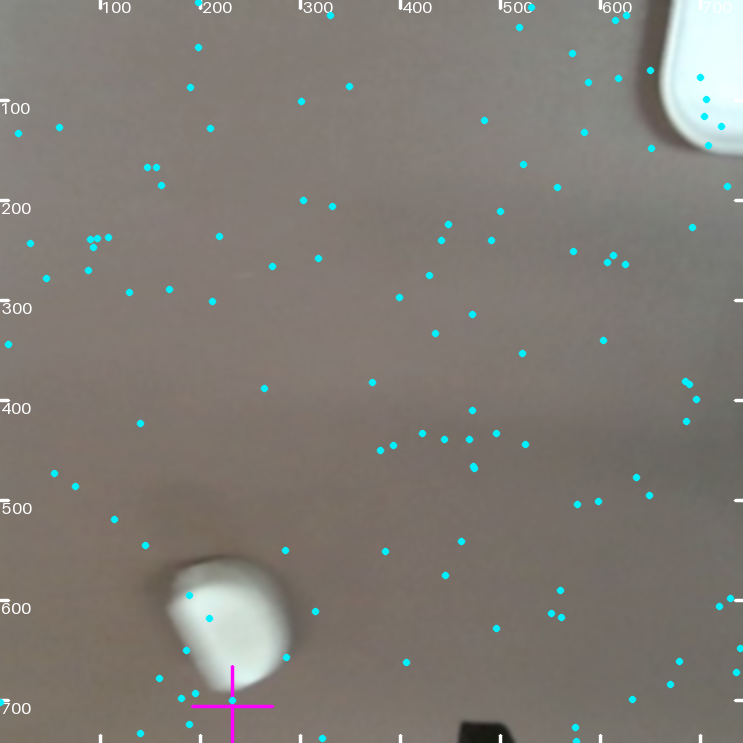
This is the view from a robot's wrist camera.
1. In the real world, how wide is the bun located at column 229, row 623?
0.058 m
